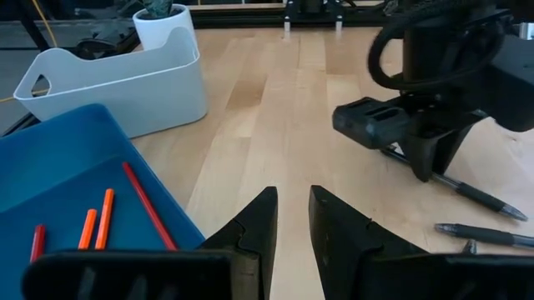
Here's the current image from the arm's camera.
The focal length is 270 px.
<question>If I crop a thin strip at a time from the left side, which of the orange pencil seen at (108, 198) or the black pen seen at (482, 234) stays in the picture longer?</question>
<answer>the black pen</answer>
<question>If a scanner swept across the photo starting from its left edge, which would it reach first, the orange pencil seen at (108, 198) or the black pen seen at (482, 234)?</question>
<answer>the orange pencil</answer>
